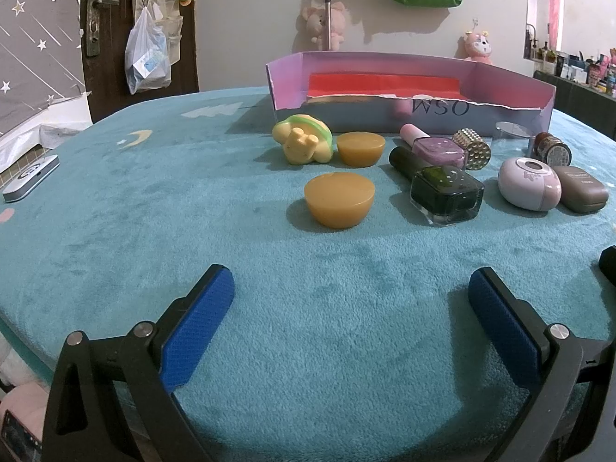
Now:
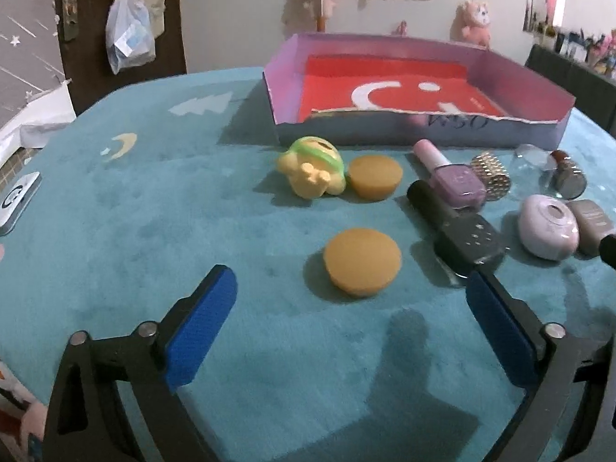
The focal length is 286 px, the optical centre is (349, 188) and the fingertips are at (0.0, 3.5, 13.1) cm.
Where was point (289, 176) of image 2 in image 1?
[283, 144]
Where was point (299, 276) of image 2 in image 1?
[282, 214]
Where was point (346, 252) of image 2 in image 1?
[324, 187]
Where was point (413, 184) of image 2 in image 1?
[394, 149]
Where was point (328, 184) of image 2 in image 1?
[316, 146]
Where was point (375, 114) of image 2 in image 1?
[364, 100]
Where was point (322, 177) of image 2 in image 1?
[310, 139]
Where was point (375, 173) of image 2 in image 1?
[359, 142]
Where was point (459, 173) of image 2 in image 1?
[439, 141]
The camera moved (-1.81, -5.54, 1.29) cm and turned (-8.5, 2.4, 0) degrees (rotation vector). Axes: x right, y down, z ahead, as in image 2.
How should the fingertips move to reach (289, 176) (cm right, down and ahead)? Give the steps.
Match in image 1: (283, 144)
Lens distortion: small
Corrected for the turn = (283, 144) rotated by (8.5, -2.4, 0) degrees = (268, 98)
Shift in y = 98 - 176 = -78 px
Pixels from centre = 98 - 188 = -90 px
Depth = (focal length × move down - pixels from centre × move ahead) / shift = (286 × (-5.54) - (-90) × 1.29) / (-78) = (-1584.44 - (-116.1)) / (-78) = -1468.34 / (-78) = 18.8 cm
Right of the camera = (x - centre x) × depth / focal length = (289 - 349) × 18.8 / 286 = -3.9 cm
Down from the camera = (y - centre y) × depth / focal length = (176 - 188) × 18.8 / 286 = -0.8 cm
From the fingertips = (right, down, depth) - fingertips = (-3.9, -0.8, 18.8) - (0.0, 3.5, 13.1) = (-3.9, -4.3, 5.7) cm
If I closed now, would that point be between the fingertips? no
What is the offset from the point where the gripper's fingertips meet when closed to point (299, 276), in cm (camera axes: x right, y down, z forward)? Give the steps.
Match in image 1: (282, 214)
Lens distortion: small
Corrected for the turn = (282, 214) rotated by (8.5, -2.4, 0) degrees = (269, 172)
Shift in y = 172 - 276 = -104 px
Pixels from centre = 172 - 188 = -16 px
Depth = (focal length × move down - pixels from centre × move ahead) / shift = (286 × (-5.54) - (-16) × 1.29) / (-104) = (-1584.44 - (-20.64)) / (-104) = -1563.8 / (-104) = 15.0 cm
Right of the camera ≈ -2.8 cm
Down from the camera ≈ 4.8 cm
From the fingertips = (right, down, depth) - fingertips = (-2.8, 4.8, 15.0) - (0.0, 3.5, 13.1) = (-2.8, 1.3, 1.9) cm
If I closed now, would that point be between the fingertips? no
